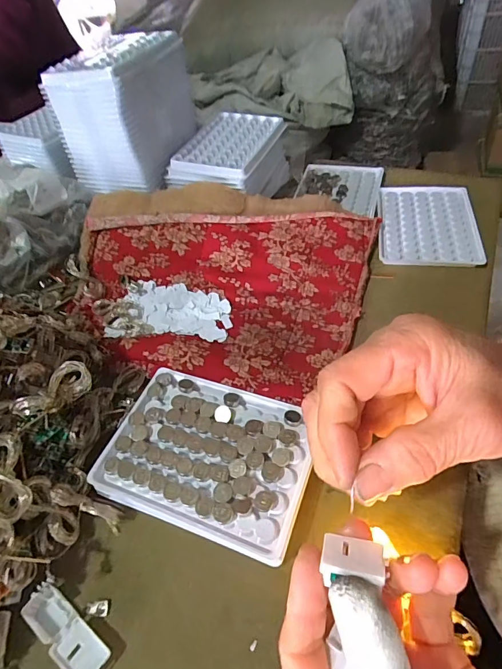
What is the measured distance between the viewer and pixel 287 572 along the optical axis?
233mm

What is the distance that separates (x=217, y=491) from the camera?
0.805ft

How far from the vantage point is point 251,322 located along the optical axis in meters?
0.357

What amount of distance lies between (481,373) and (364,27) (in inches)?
63.41

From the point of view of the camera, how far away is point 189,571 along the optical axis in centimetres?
24.0

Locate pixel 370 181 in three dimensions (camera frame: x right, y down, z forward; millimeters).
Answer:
(148, -188, 507)

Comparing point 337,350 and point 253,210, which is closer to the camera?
point 337,350

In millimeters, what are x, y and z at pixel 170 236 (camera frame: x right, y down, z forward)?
(-79, -95, 400)

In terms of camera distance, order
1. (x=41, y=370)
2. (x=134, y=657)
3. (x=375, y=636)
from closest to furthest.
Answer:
(x=375, y=636), (x=134, y=657), (x=41, y=370)

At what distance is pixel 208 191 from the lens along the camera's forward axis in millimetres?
410

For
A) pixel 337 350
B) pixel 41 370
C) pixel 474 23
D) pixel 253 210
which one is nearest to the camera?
pixel 41 370

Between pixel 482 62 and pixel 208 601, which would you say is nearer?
pixel 208 601

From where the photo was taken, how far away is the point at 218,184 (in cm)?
41.7

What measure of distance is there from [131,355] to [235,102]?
4.252 feet

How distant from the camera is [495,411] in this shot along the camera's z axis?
0.162 meters

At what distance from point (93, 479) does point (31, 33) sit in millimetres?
965

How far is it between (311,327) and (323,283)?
5.3 centimetres

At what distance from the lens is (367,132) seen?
1.476 meters

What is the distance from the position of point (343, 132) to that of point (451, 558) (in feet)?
5.097

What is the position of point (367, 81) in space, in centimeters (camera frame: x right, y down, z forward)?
(39.3, -85.6, 139.2)

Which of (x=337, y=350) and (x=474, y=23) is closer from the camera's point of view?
(x=337, y=350)

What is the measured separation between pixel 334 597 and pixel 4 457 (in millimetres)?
194

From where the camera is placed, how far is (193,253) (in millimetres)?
398
